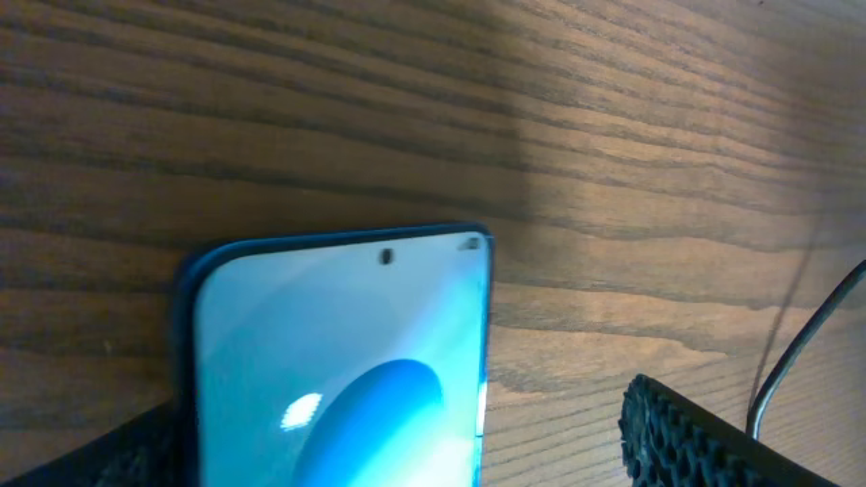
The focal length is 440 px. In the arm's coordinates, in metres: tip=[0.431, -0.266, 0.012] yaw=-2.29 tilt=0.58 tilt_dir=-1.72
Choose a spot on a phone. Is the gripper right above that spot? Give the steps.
Phone: at (332, 326)
Going straight down, the gripper lands at: (416, 385)
Offset right in the image ≈ -0.019 m
Offset up in the image ≈ 0.018 m
Image right, in the arm's axes = (cos(yaw), sin(yaw)) = (cos(-2.29), sin(-2.29)) = (-0.659, -0.752)
Image up, in the arm's axes = (-sin(yaw), cos(yaw)) = (0.752, -0.659)
Move = offset right × image right + offset up × image up = -0.019 × (-0.659, -0.752) + 0.018 × (0.752, -0.659) = (0.026, 0.002) m
New position = tip + move = (0.431, -0.266) + (0.026, 0.002) = (0.457, -0.264) m
Distance to move = √(0.026² + 0.002²) = 0.026 m
Lined up (within 0.02 m)? 0.026 ≥ 0.02, so no
